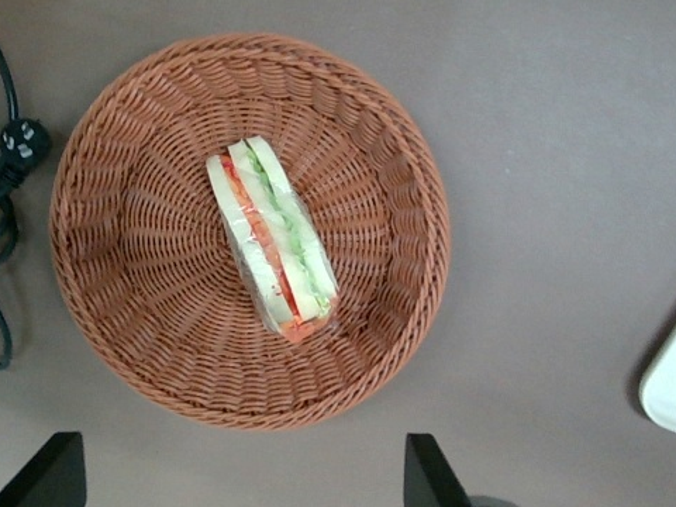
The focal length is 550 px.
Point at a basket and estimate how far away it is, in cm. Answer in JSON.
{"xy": [145, 344], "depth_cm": 44.9}
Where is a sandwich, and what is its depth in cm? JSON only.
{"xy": [273, 238], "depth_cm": 35.2}
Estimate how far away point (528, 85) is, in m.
0.402
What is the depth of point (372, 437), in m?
0.487
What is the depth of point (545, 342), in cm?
45.2
